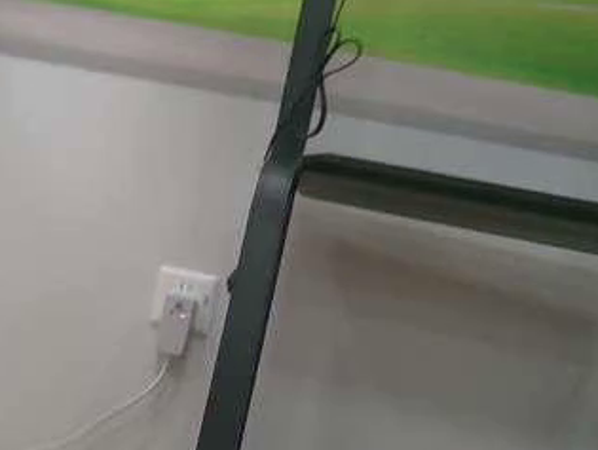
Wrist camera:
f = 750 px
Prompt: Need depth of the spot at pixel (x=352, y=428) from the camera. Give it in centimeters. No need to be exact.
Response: 105 centimeters.

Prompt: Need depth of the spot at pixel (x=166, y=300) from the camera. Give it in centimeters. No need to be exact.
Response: 104 centimeters.

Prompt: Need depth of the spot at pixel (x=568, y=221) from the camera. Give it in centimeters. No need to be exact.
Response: 80 centimeters.

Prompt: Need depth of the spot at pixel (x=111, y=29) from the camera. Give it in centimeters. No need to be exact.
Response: 107 centimeters.

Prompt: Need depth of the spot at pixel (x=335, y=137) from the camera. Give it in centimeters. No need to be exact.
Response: 107 centimeters.

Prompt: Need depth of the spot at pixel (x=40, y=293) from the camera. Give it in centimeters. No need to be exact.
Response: 105 centimeters.

